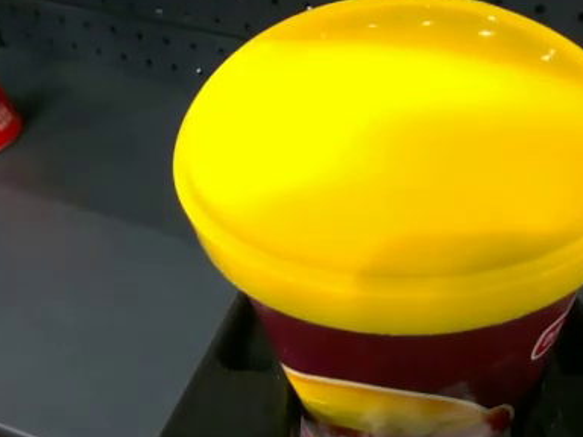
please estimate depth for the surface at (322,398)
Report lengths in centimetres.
It's about 7.5 cm away.
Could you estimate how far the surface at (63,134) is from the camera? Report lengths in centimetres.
Approximately 39.7 cm.
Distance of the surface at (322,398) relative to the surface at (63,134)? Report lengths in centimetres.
It comes to 37.6 cm.
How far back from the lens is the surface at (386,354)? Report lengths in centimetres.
6.1 cm or so.
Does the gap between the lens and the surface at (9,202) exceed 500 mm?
No.
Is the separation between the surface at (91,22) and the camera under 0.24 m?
No.
